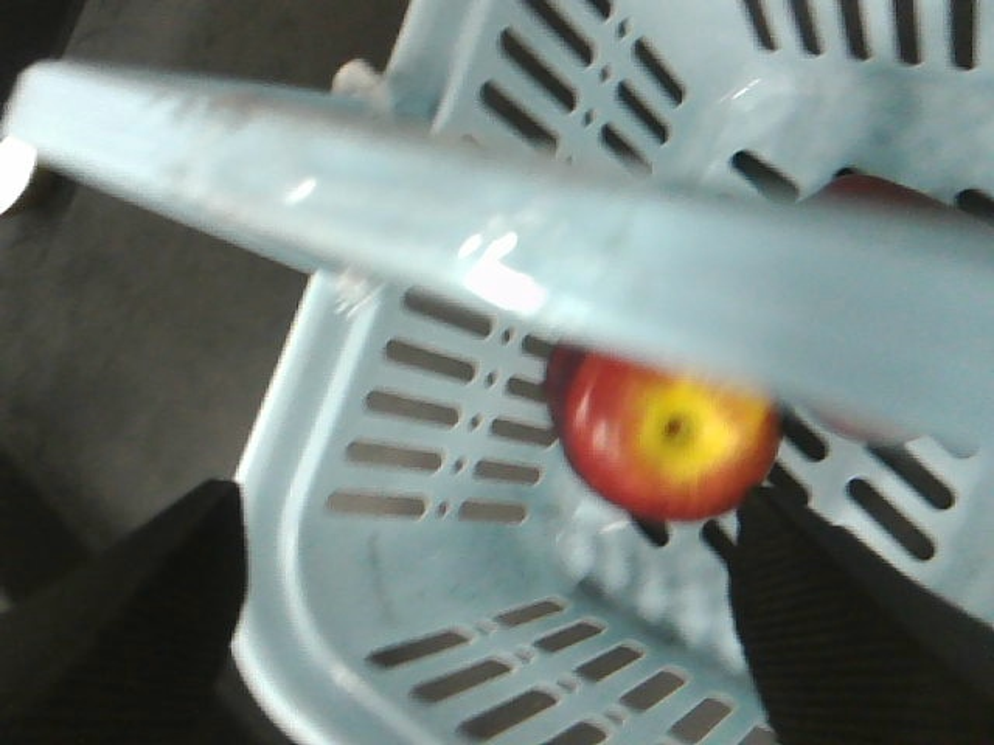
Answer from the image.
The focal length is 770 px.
Going straight to the blurred handle at (513, 232) from the red apple at (665, 438), does the wrist move toward the image's left or right side?

left

The red apple at (665, 438) never gets reached by a sideways scan starting at the image centre if the scan goes which way, left or right?

left

If the photo is cropped starting at the lower edge, would the blurred handle at (513, 232) be removed before the red apple at (665, 438)?

no

If the gripper ignored the item closer to the image's top edge, which of the blurred handle at (513, 232) or the red apple at (665, 438) would it pick?

the red apple

